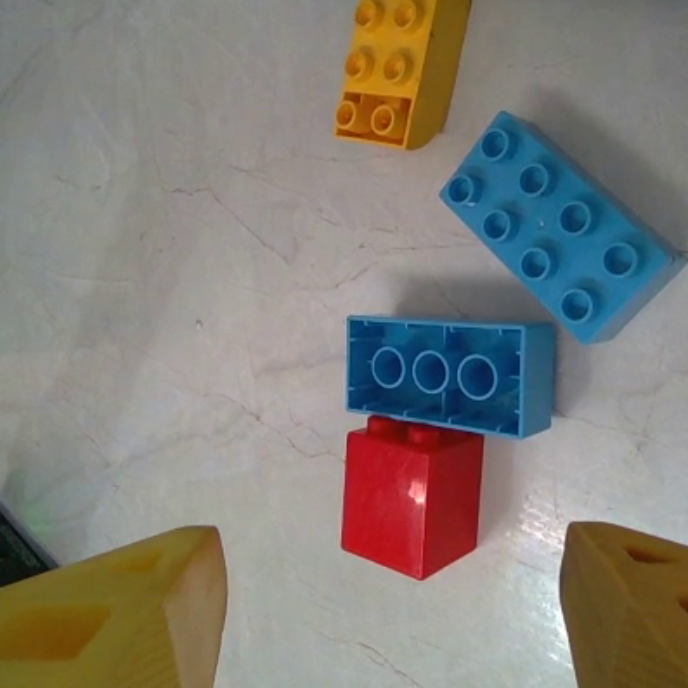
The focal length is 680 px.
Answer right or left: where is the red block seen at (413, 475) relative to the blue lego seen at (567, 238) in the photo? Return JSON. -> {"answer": "left"}
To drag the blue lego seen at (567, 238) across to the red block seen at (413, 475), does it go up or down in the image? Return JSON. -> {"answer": "down"}
